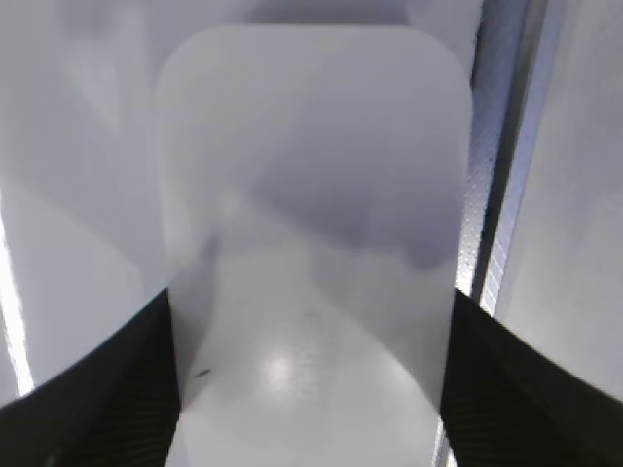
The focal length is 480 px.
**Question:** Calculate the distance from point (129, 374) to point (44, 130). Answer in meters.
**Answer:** 0.072

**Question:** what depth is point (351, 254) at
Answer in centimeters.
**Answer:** 9.7

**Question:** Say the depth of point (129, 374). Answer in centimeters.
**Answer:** 8.1

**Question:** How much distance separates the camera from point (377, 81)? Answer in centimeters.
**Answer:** 8.9

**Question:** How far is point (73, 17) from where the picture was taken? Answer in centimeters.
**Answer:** 11.0

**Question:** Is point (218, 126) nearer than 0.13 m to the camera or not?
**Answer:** Yep

